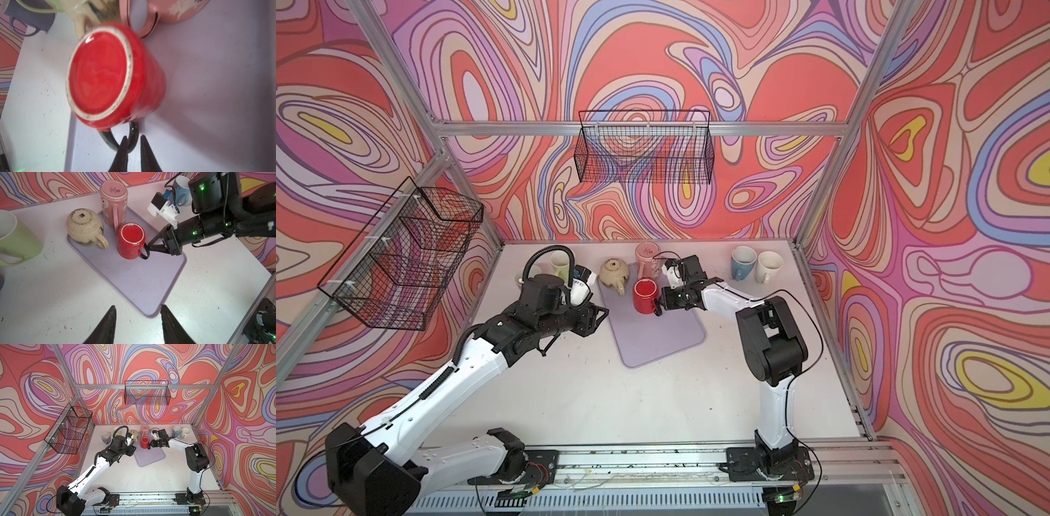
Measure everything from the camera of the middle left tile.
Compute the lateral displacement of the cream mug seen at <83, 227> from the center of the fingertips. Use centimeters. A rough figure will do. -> left 15 centimeters
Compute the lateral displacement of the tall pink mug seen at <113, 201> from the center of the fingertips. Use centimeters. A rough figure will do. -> left 7 centimeters
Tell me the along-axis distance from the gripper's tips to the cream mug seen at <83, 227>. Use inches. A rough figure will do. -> 8 inches
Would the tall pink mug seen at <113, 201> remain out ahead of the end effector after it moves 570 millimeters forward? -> no
